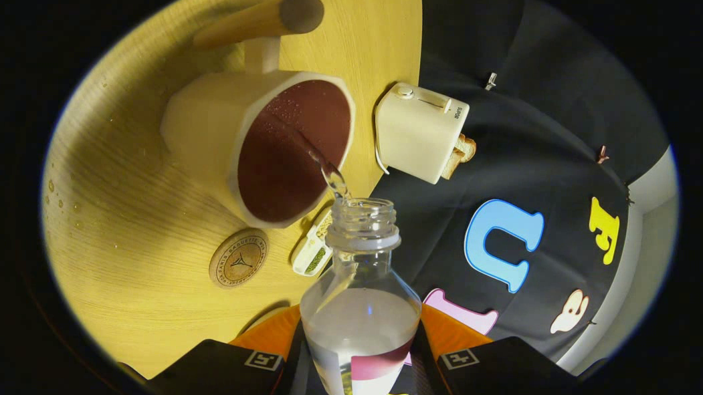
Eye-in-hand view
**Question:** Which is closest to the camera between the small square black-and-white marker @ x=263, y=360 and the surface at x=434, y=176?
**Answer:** small square black-and-white marker @ x=263, y=360

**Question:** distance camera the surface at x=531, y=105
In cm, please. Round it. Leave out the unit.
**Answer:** 64

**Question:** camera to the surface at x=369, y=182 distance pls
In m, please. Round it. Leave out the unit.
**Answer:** 0.55

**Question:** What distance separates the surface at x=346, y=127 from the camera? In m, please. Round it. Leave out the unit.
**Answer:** 0.12

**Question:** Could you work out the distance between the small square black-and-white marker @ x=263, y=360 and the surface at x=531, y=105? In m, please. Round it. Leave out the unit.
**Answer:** 1.16

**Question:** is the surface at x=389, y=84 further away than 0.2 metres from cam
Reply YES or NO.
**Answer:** YES

